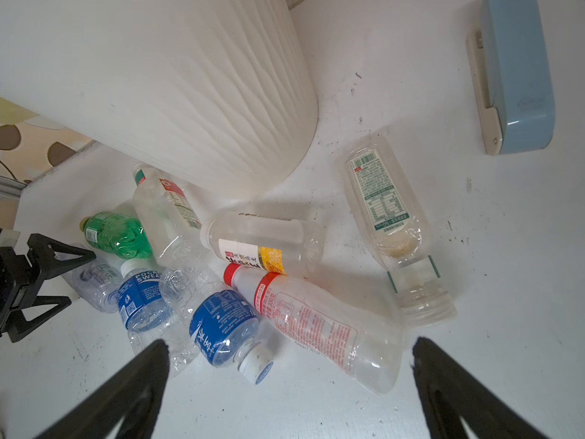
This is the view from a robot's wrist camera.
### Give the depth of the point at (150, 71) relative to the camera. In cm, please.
15.4 cm

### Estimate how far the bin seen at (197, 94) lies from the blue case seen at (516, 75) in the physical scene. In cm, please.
26.4 cm

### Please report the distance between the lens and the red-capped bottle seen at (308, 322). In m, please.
0.220 m

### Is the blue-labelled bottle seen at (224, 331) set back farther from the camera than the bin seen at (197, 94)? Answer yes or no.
yes

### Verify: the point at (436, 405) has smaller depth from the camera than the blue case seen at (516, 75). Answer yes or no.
yes

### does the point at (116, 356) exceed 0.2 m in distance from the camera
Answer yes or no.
yes

